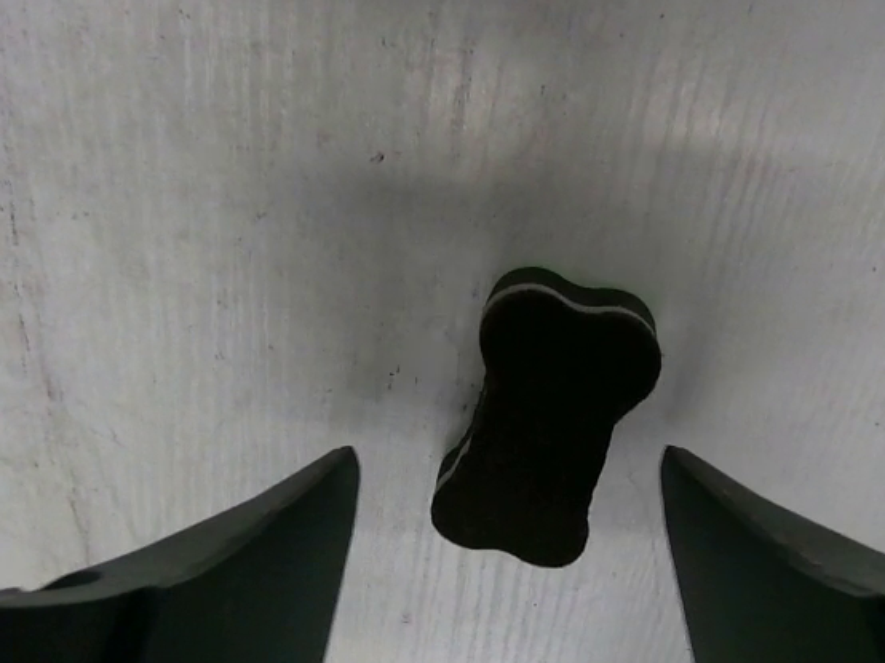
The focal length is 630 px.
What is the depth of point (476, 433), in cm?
14.5
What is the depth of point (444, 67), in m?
0.127
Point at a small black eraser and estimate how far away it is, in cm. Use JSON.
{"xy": [551, 414], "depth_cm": 14.0}
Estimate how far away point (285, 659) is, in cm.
10.3
